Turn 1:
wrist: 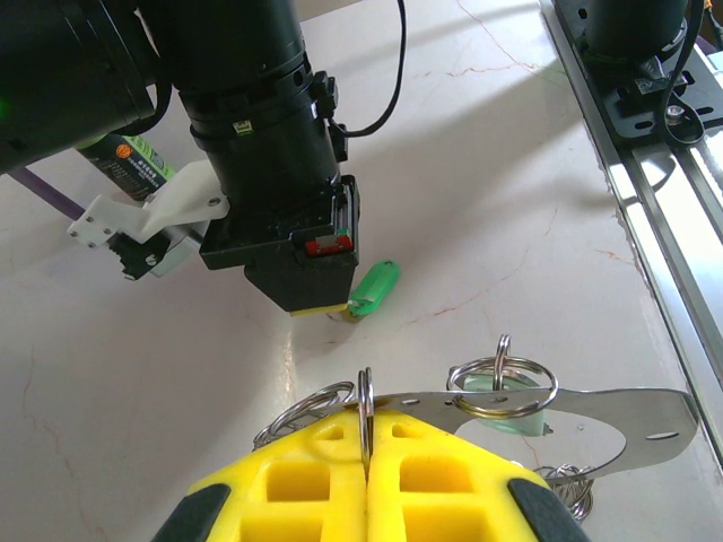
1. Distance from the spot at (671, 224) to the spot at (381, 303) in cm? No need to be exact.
18
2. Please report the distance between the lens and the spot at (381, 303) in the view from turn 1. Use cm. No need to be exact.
30
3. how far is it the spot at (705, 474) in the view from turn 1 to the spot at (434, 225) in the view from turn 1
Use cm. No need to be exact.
20
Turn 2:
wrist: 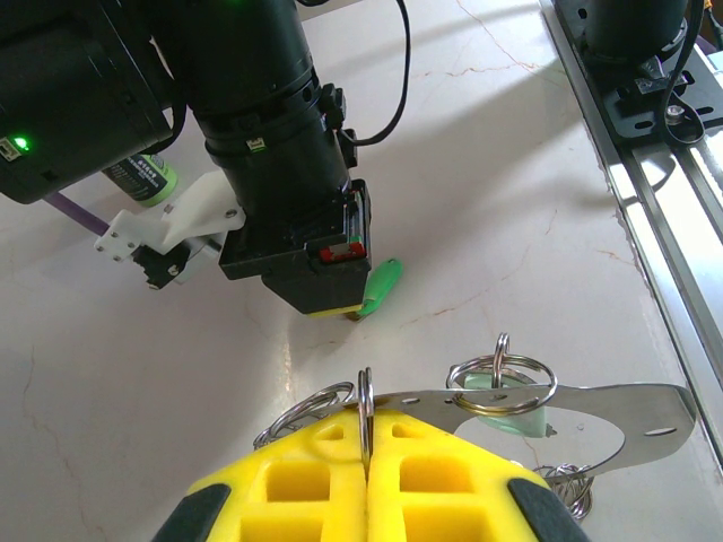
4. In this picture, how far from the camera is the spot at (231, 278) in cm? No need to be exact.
20
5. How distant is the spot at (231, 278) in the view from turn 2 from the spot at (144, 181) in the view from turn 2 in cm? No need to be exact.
28
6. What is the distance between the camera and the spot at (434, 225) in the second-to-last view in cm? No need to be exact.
32
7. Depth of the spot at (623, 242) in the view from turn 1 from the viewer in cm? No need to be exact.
27
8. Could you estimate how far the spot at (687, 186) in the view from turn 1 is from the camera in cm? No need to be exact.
27
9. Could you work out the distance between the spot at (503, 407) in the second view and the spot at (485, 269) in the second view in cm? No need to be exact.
19
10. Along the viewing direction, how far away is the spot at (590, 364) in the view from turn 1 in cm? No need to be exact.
24
